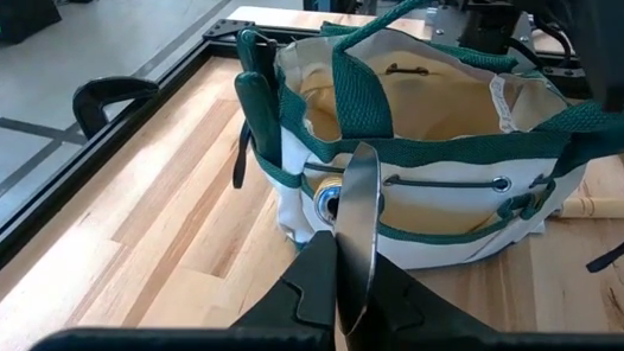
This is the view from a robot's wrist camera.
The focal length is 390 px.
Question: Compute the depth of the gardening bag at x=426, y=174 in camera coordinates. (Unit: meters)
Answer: 0.205 meters

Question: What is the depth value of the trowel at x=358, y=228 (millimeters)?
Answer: 91 millimeters

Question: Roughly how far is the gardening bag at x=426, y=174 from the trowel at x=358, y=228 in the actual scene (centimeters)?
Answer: 12.5 centimeters

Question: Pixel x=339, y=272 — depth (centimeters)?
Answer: 8.8 centimeters

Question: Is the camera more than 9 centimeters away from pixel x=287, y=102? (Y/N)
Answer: Y

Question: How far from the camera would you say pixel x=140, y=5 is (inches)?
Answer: 123.0 inches

